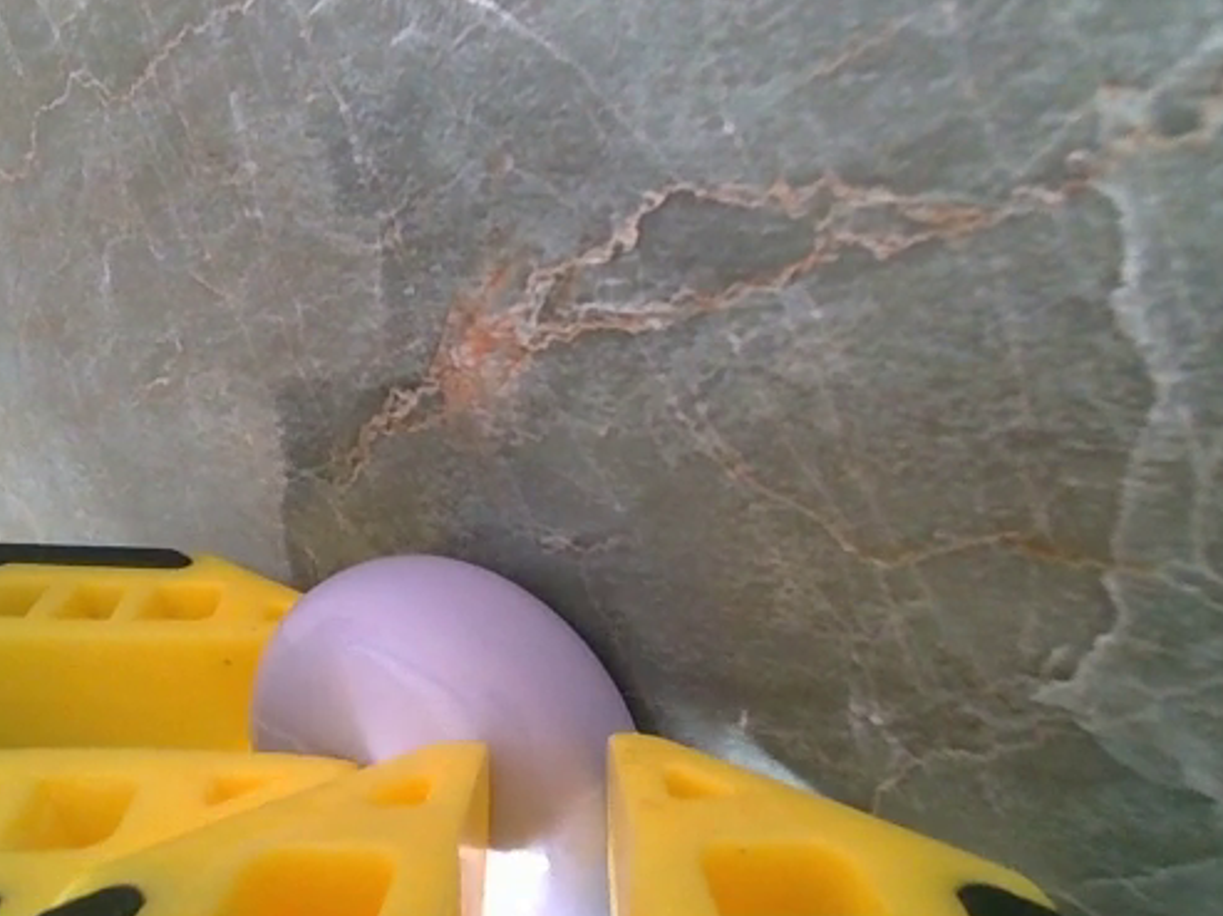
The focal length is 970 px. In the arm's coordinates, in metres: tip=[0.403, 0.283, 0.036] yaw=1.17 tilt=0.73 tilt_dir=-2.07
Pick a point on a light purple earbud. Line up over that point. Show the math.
Light purple earbud: at (413, 651)
Spot straight below the gripper: (549, 778)
Offset right in the picture ≈ -0.016 m
Offset up in the picture ≈ 0.010 m
Picture right, in the arm's axes = (cos(yaw), sin(yaw)) = (cos(1.17), sin(1.17)) = (0.390, 0.921)
Picture up, in the arm's axes = (-sin(yaw), cos(yaw)) = (-0.921, 0.390)
Move = offset right × picture right + offset up × picture up = -0.016 × (0.390, 0.921) + 0.010 × (-0.921, 0.390) = (-0.015, -0.011) m
New position = tip + move = (0.403, 0.283) + (-0.015, -0.011) = (0.388, 0.272) m
Distance to move = √((-0.015)² + (-0.011)²) = 0.019 m
Lined up to begin with (within 0.02 m)? 0.019 < 0.02, so yes
